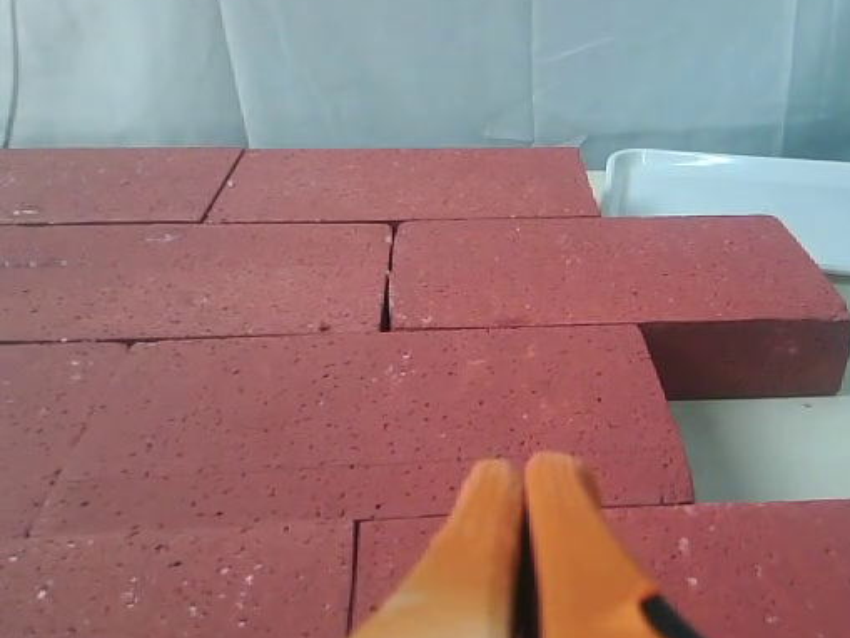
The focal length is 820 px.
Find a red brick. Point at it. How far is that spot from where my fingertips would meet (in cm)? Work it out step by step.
Where the fingertips would meet: pixel (527, 519), depth: about 12.0 cm
Red brick: pixel (740, 318), depth: about 41.1 cm
Forward = object depth - fingertip depth = 41.1 - 12.0 = 29.1 cm
Right of the fingertips: about 10.5 cm
Down from the fingertips: about -2.3 cm
Distance = sqrt(forward^2 + right^2 + down^2) = sqrt(29.1^2 + 10.5^2 + (-2.3)^2) = 31.0 cm
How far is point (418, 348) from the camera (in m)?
0.378
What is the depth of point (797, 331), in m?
0.417
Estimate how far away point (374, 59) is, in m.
0.688
